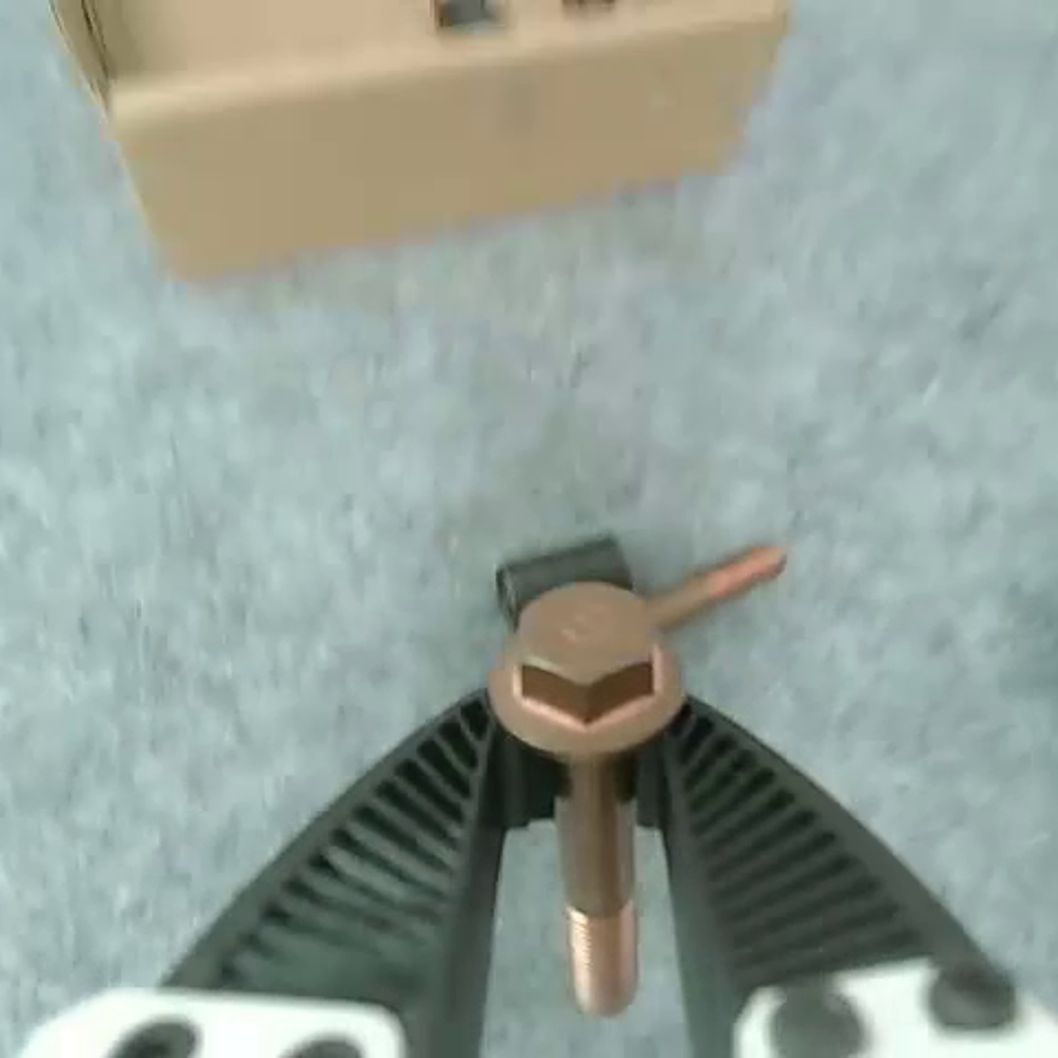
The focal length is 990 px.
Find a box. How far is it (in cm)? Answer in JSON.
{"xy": [281, 126], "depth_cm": 26.0}
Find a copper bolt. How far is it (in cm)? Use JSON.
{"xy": [585, 684], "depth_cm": 10.4}
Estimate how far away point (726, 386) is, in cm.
32.0
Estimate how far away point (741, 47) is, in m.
0.295
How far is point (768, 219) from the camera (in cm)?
34.9
